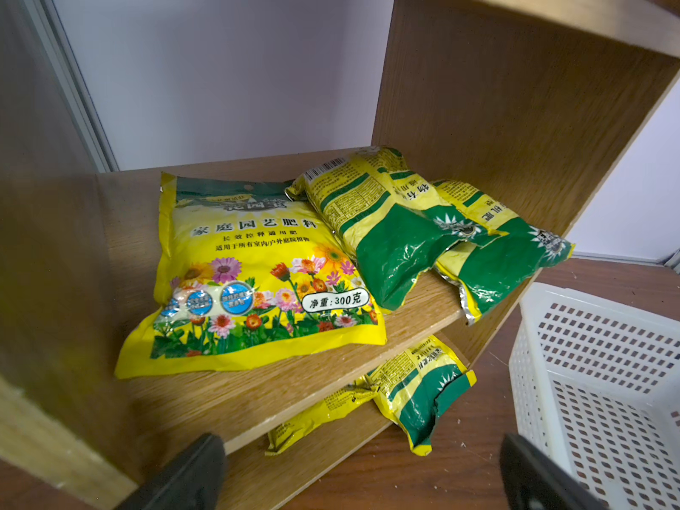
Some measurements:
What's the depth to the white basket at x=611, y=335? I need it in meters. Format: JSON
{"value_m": 0.326}
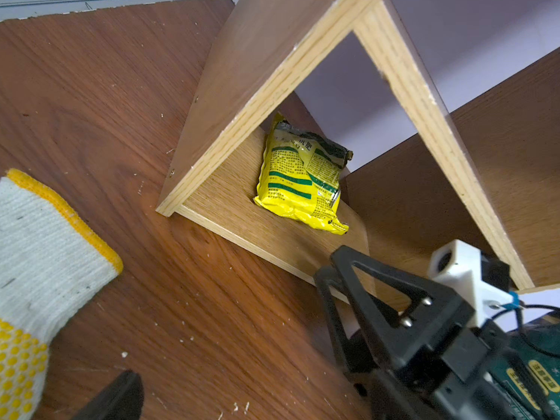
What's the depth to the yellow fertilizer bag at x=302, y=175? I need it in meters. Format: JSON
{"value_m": 0.273}
